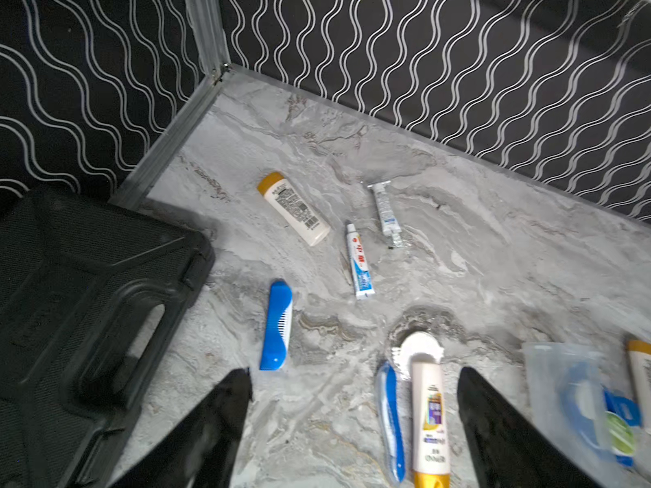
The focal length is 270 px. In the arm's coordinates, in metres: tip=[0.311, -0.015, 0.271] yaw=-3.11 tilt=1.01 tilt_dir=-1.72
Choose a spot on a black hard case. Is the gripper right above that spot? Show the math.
Black hard case: at (53, 316)
Spot straight below the gripper: (294, 393)
Gap right in the picture: about -0.217 m
Gap up in the picture: about 0.054 m
Picture right, in the arm's axes = (cos(yaw), sin(yaw)) = (cos(-3.11), sin(-3.11)) = (-1.000, -0.032)
Picture up, in the arm's axes = (-sin(yaw), cos(yaw)) = (0.032, -1.000)
Move = gap right * picture right + gap up * picture up = -0.217 * (-1.000, -0.032) + 0.054 * (0.032, -1.000) = (0.219, -0.047) m
Goal = tip + move = (0.311, -0.015) + (0.219, -0.047) = (0.530, -0.062) m
Length of the move = sqrt(0.219^2 + (-0.047)^2) = 0.224 m
Lined up (within 0.02 m)? 0.224 >= 0.02, so no
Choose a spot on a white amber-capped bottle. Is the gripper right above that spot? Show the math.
White amber-capped bottle: at (430, 413)
Spot straight below the gripper: (294, 393)
Gap right in the picture: about 0.157 m
Gap up in the picture: about -0.021 m
Picture right, in the arm's axes = (cos(yaw), sin(yaw)) = (cos(-3.11), sin(-3.11)) = (-1.000, -0.032)
Picture up, in the arm's axes = (-sin(yaw), cos(yaw)) = (0.032, -1.000)
Move = gap right * picture right + gap up * picture up = 0.157 * (-1.000, -0.032) + (-0.021) * (0.032, -1.000) = (-0.158, 0.016) m
Goal = tip + move = (0.311, -0.015) + (-0.158, 0.016) = (0.153, 0.001) m
Length of the move = sqrt((-0.158)^2 + 0.016^2) = 0.159 m
Lined up (within 0.02 m)? 0.159 >= 0.02, so no
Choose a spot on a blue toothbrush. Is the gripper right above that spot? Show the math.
Blue toothbrush: at (391, 421)
Spot straight below the gripper: (294, 393)
Gap right in the picture: about 0.115 m
Gap up in the picture: about -0.029 m
Picture right, in the arm's axes = (cos(yaw), sin(yaw)) = (cos(-3.11), sin(-3.11)) = (-1.000, -0.032)
Picture up, in the arm's axes = (-sin(yaw), cos(yaw)) = (0.032, -1.000)
Move = gap right * picture right + gap up * picture up = 0.115 * (-1.000, -0.032) + (-0.029) * (0.032, -1.000) = (-0.116, 0.025) m
Goal = tip + move = (0.311, -0.015) + (-0.116, 0.025) = (0.195, 0.010) m
Length of the move = sqrt((-0.116)^2 + 0.025^2) = 0.119 m
Lined up (within 0.02 m)? 0.119 >= 0.02, so no
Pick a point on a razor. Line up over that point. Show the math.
Razor: at (385, 212)
Spot straight below the gripper: (294, 393)
Gap right in the picture: about 0.116 m
Gap up in the picture: about 0.232 m
Picture right, in the arm's axes = (cos(yaw), sin(yaw)) = (cos(-3.11), sin(-3.11)) = (-1.000, -0.032)
Picture up, in the arm's axes = (-sin(yaw), cos(yaw)) = (0.032, -1.000)
Move = gap right * picture right + gap up * picture up = 0.116 * (-1.000, -0.032) + 0.232 * (0.032, -1.000) = (-0.109, -0.236) m
Goal = tip + move = (0.311, -0.015) + (-0.109, -0.236) = (0.202, -0.251) m
Length of the move = sqrt((-0.109)^2 + (-0.236)^2) = 0.260 m
Lined up already (within 0.02 m)? 0.260 >= 0.02, so no
